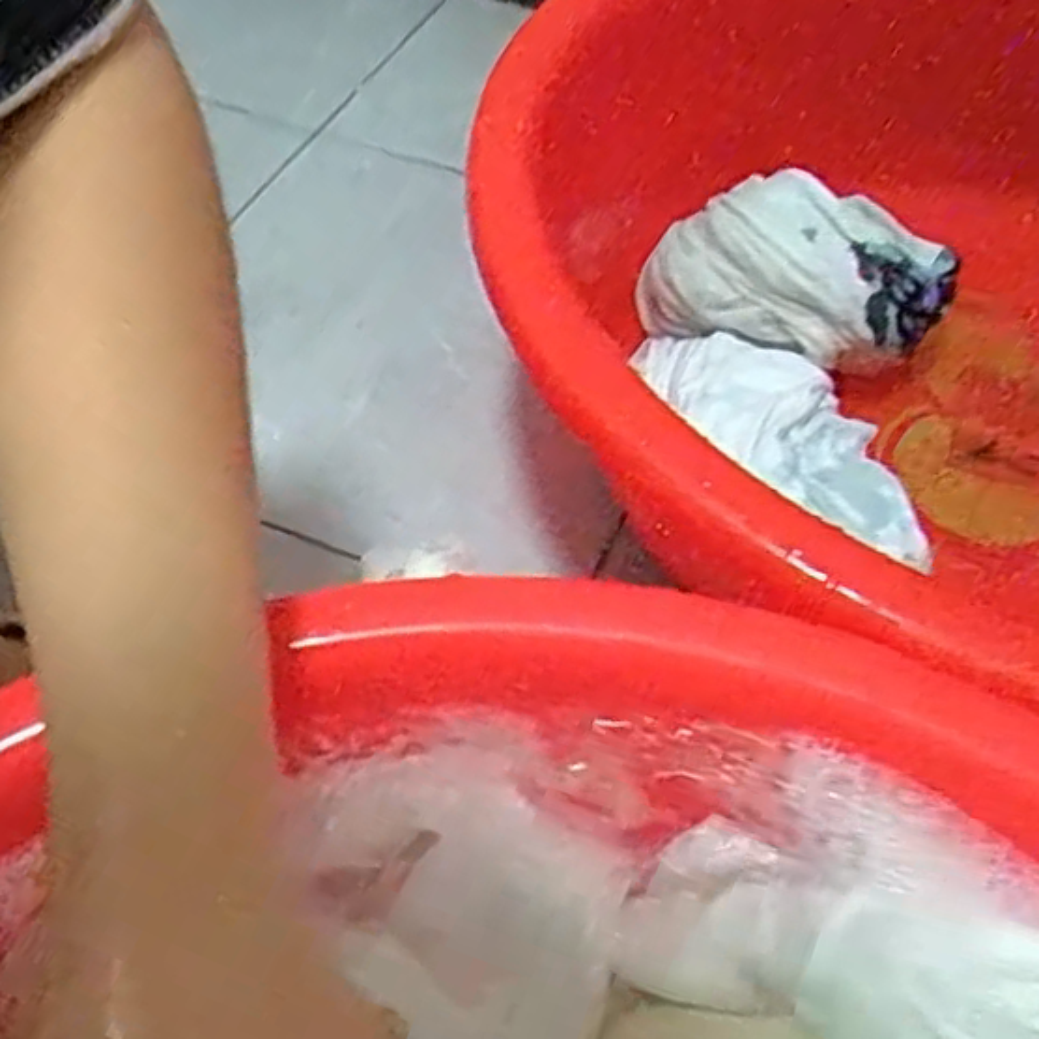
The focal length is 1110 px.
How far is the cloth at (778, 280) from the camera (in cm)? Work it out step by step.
Edges: (657, 241), (953, 297)
Physical size ≈ 14.4 cm
Size in pixels = sqrt((953 - 657)^2 + (297 - 241)^2) = 301 px
Distance from the camera = focal length * physical size / size in pixels = 1110 * 14.4 / 301 = 53.1 cm
